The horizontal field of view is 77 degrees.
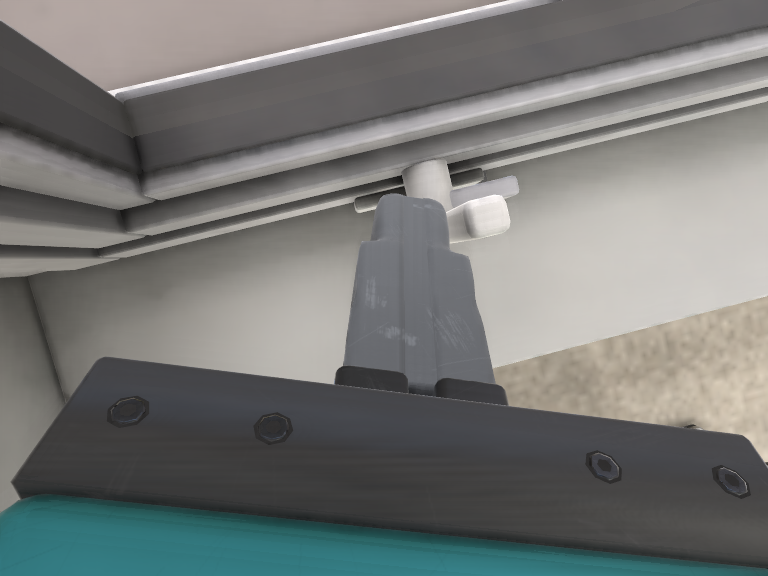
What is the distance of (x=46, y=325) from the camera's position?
11.47 inches

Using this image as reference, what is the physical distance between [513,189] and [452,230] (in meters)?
0.07

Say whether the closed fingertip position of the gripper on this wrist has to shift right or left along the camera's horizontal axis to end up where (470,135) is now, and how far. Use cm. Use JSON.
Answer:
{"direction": "right", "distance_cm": 3.3}

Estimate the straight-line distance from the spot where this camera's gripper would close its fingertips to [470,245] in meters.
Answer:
0.16

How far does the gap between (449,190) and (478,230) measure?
0.08 m

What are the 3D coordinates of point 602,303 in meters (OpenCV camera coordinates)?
(0.141, 0.010, 0.312)

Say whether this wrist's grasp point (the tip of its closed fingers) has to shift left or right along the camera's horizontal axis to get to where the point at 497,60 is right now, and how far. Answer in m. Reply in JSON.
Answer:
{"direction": "right", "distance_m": 0.039}

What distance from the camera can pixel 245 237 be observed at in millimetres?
296

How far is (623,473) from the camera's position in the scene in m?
0.06

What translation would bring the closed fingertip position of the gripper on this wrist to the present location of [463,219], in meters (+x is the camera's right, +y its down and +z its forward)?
(0.018, -0.005, -0.004)

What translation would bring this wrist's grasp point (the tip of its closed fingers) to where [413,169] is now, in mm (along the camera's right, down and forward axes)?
(7, -37, 67)

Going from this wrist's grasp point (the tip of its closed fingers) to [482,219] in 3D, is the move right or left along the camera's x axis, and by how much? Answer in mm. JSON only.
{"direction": "right", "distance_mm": 23}

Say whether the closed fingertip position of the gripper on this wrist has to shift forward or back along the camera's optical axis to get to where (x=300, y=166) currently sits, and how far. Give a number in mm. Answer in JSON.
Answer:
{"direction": "forward", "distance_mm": 59}

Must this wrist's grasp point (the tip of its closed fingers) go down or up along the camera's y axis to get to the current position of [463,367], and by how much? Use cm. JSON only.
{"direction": "down", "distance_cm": 3.1}

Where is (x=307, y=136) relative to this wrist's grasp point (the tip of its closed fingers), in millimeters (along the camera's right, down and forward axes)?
(-38, -45, 44)

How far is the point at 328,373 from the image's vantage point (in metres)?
0.30

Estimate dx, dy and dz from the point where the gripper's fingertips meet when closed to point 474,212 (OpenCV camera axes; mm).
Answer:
(21, -6, -7)

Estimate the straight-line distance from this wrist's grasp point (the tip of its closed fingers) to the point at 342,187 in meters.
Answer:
0.09

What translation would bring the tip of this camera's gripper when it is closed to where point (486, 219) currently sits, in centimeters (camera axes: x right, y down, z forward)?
(2.4, -0.4, -0.7)

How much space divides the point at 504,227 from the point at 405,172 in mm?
88
